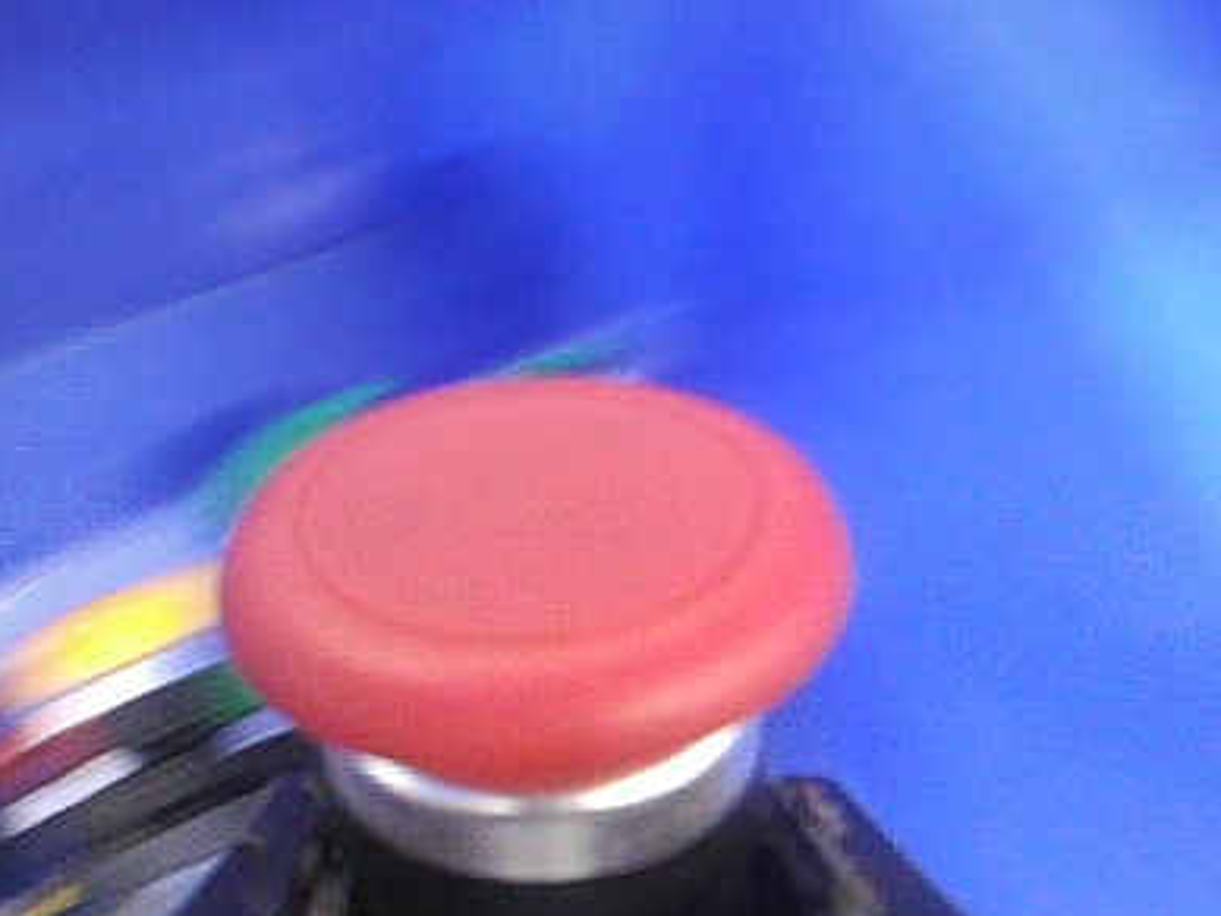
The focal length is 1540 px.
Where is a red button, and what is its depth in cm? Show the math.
Location: (520, 587)
Edge pixels: (225, 585), (848, 585)
Apparent size = 848 − 225 = 623 px
Physical size ≈ 3.8 cm
Distance = focal length × physical size ÷ apparent size = 1540 × 3.8 ÷ 623 = 9.4 cm
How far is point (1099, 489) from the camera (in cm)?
19.3
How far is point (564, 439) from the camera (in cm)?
10.3
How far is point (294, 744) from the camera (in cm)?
29.7
